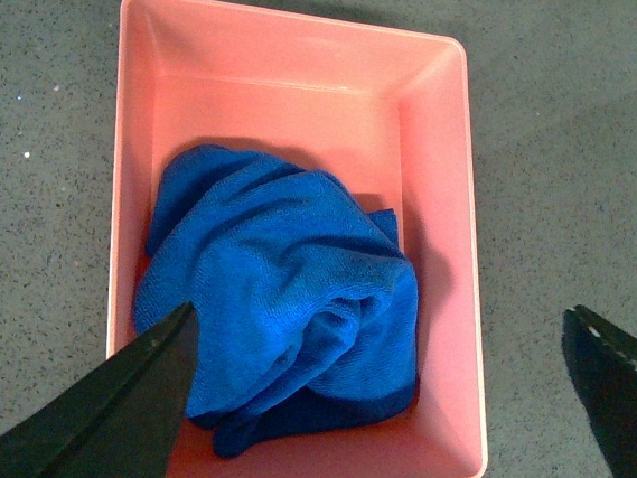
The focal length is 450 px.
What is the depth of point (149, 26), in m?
0.307
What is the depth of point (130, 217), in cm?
29.1
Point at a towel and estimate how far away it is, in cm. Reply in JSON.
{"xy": [298, 279], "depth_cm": 31.4}
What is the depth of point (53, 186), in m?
0.342
